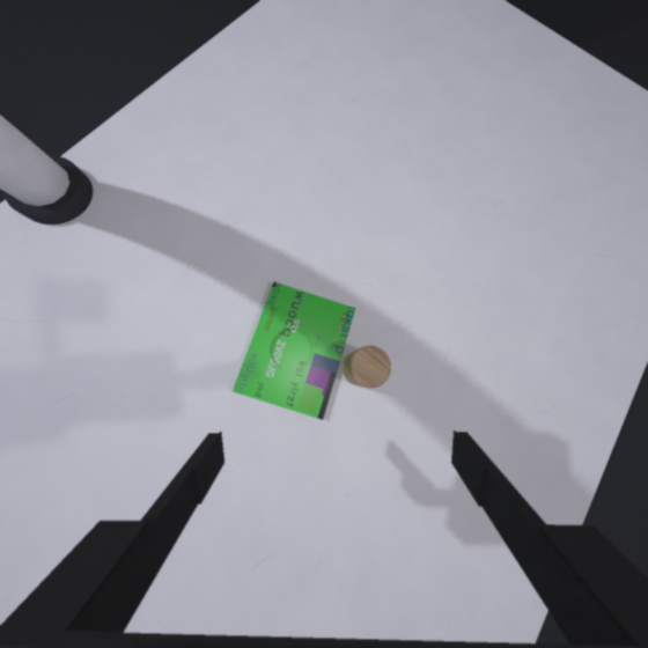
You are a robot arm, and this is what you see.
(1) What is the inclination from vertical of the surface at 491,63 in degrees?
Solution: 90 deg.
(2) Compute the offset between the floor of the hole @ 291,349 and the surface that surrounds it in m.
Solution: 0.005 meters.
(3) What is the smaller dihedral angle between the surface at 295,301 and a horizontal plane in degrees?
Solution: 0 deg.
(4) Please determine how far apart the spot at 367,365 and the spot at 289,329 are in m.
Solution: 0.107 meters.
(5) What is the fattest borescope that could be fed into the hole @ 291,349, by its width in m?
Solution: 0.052 meters.
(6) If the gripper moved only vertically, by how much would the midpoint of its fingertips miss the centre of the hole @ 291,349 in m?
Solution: 0.072 meters.
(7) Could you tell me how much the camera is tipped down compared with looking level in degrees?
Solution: 77 deg.
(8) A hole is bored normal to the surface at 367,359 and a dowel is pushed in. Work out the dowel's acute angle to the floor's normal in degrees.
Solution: 0 deg.
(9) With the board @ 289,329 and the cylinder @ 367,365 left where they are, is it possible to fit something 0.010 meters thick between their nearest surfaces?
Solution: No.
